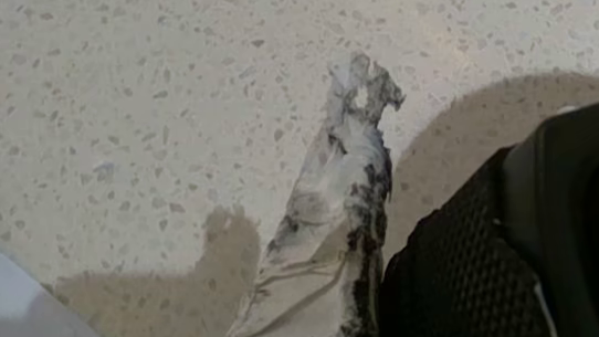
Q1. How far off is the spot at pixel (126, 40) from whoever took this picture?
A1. roughly 27.1cm

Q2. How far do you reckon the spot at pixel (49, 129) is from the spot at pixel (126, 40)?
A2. roughly 4.2cm

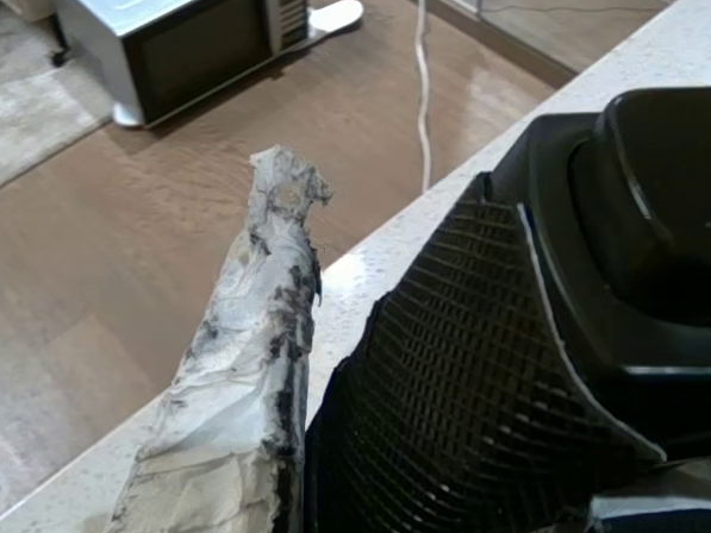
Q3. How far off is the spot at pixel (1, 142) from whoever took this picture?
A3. roughly 182.9cm

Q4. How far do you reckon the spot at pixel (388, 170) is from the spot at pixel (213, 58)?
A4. roughly 49.1cm

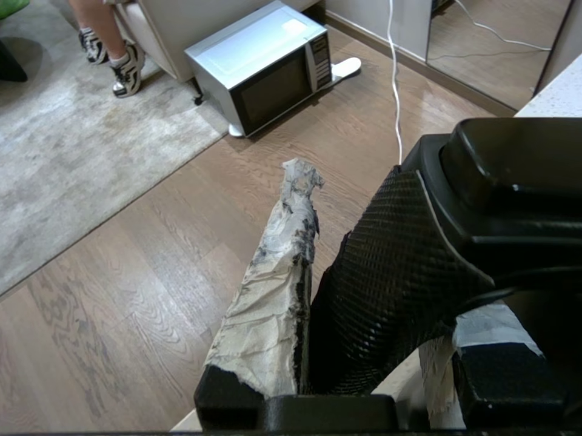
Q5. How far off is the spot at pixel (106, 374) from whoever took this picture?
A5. roughly 132.0cm

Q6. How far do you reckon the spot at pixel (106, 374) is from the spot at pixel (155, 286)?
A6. roughly 32.2cm

